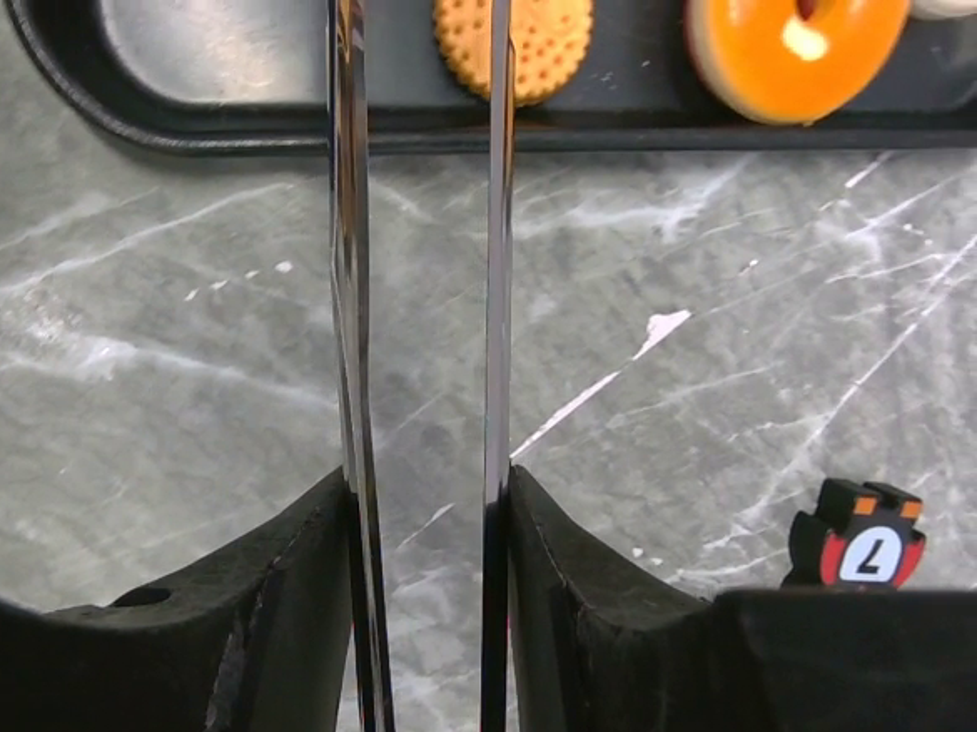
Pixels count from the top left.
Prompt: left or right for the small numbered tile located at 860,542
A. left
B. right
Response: B.

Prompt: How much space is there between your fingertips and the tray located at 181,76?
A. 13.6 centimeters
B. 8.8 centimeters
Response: A.

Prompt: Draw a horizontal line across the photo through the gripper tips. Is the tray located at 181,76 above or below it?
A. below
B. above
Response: B.

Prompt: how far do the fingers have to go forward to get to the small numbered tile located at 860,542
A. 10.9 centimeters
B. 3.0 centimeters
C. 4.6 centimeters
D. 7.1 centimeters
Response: C.

